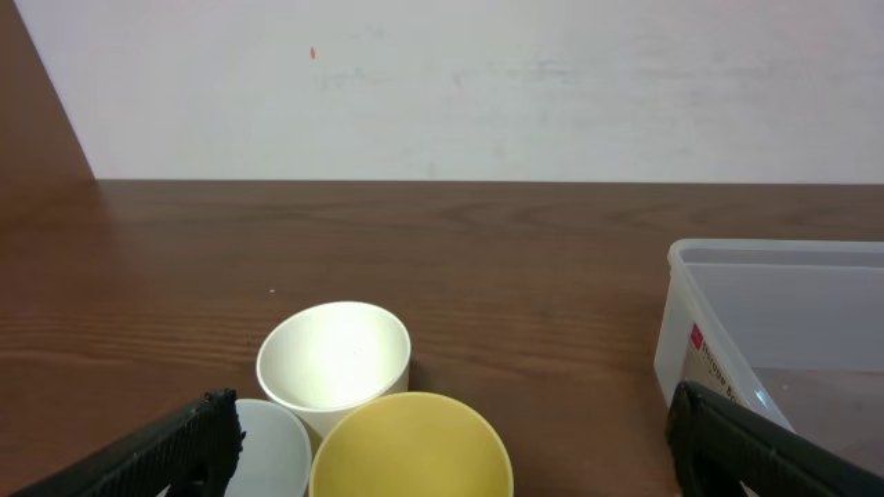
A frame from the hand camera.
- Which way, closer to the camera or farther from it, must the container located at (771,332) be carried to arrive at the yellow bowl located at (412,447)?
- Closer.
- For the yellow bowl located at (412,447) to end up at the container located at (771,332), does it shift right or left?
- Right.
